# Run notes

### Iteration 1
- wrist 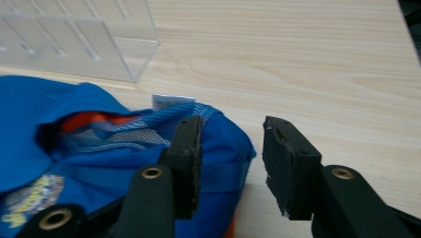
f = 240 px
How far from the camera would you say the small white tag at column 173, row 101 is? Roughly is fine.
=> Around 136 mm
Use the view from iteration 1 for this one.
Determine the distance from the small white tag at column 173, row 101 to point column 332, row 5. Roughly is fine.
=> Around 251 mm
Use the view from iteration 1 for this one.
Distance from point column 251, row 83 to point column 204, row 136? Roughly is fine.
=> Around 113 mm

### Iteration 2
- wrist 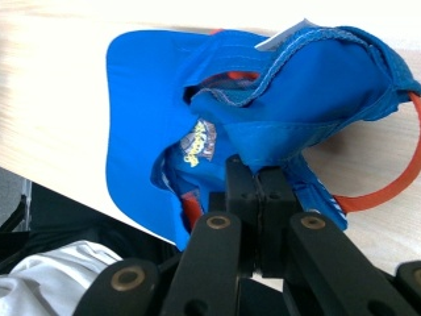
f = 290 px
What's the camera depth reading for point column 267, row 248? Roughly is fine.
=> Around 81 mm

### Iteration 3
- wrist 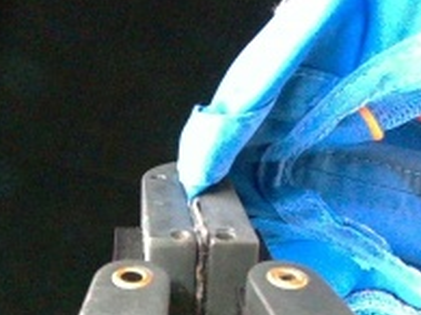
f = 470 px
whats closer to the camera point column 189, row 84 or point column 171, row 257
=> Point column 171, row 257
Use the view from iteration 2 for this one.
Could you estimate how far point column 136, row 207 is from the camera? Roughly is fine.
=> Around 242 mm

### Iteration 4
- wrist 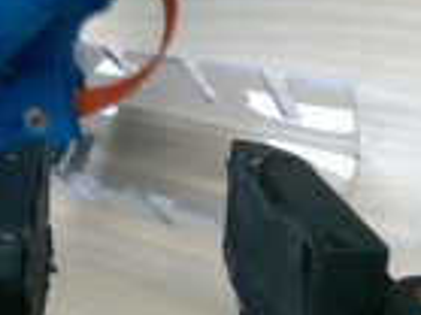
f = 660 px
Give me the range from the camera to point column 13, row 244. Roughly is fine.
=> Around 71 mm
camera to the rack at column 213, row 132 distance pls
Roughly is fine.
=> Around 354 mm
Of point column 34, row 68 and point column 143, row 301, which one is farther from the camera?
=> Point column 143, row 301
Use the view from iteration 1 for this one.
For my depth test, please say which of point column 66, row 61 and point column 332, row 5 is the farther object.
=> Point column 332, row 5
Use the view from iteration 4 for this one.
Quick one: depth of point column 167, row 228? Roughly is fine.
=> Around 342 mm
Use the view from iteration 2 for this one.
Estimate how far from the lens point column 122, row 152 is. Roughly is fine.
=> Around 262 mm
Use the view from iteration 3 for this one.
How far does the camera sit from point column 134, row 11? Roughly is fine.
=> Around 1218 mm
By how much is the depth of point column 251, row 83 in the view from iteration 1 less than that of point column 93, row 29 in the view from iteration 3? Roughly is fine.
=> 961 mm
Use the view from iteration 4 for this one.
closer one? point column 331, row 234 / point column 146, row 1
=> Point column 331, row 234
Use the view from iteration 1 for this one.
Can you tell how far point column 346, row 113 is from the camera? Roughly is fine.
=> Around 190 mm
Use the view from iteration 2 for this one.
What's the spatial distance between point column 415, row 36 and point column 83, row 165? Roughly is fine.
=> Around 320 mm
